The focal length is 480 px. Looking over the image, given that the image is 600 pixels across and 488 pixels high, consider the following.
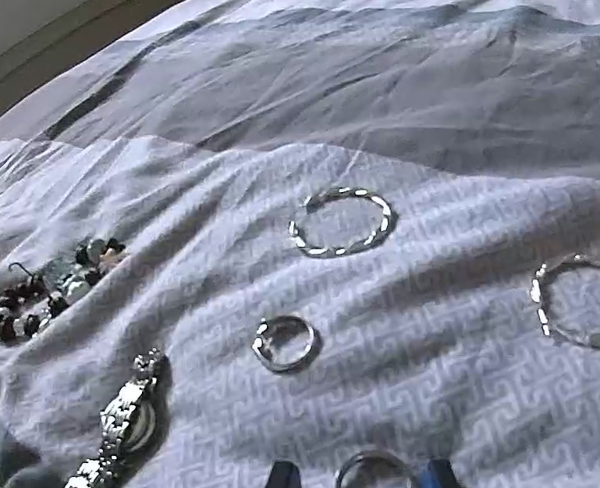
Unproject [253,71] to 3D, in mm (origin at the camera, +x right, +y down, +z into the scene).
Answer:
(-38, -134, 354)

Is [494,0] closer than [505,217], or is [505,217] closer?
[505,217]

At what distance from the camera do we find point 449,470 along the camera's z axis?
0.098 metres

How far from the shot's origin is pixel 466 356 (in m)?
0.125

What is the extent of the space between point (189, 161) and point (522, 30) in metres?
0.253

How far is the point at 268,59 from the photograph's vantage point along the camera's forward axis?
368mm

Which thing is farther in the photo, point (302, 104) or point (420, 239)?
point (302, 104)

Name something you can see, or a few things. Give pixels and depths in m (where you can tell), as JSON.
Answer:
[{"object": "smaller silver ring", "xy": [285, 343]}, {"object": "silver watch", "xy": [120, 441], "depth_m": 0.140}]

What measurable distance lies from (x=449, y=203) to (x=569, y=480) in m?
0.111

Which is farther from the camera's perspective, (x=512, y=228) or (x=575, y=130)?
(x=575, y=130)

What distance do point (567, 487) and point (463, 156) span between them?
0.144 metres

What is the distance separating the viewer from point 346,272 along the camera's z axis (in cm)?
16.2

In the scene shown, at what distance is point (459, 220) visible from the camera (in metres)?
0.165

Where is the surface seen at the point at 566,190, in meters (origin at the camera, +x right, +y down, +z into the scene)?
(0.097, -0.024, 0.159)

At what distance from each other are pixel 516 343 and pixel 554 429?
0.029 metres

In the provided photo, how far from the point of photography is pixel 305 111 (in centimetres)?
27.2

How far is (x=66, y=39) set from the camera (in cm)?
118.7

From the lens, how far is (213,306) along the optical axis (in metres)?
0.171
